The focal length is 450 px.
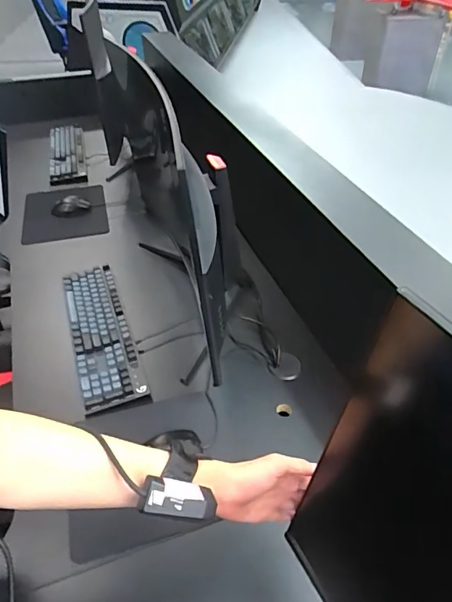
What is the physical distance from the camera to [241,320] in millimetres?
1012

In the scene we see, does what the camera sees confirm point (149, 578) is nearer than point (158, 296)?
Yes

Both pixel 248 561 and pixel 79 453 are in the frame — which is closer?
pixel 79 453

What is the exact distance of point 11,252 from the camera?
1.279 metres

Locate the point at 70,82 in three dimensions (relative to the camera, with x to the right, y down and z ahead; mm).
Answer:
(-646, -908, 1878)

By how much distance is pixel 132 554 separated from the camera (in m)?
0.690

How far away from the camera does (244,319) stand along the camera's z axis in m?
1.013

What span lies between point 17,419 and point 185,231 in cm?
91.0

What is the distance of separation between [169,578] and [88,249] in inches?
35.97

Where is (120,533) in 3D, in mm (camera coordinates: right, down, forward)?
(-166, 367, 712)

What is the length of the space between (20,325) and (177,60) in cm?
116.8

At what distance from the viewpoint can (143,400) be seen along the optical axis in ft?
2.903

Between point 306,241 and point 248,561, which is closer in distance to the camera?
point 248,561

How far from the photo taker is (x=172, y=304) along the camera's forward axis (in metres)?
1.170

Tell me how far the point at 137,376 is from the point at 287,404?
307 millimetres

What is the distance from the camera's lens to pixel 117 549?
2.290ft

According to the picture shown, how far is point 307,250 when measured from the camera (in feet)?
3.464

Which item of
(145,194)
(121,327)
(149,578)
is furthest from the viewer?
(145,194)

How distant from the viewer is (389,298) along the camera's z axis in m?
1.010

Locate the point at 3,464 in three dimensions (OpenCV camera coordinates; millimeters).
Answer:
(-186, 137, 377)

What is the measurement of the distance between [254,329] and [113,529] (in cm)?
48.6

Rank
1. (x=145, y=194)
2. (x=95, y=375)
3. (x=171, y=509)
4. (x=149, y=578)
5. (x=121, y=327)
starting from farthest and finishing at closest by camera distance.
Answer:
1. (x=145, y=194)
2. (x=121, y=327)
3. (x=95, y=375)
4. (x=149, y=578)
5. (x=171, y=509)

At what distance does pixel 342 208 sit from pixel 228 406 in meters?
0.464
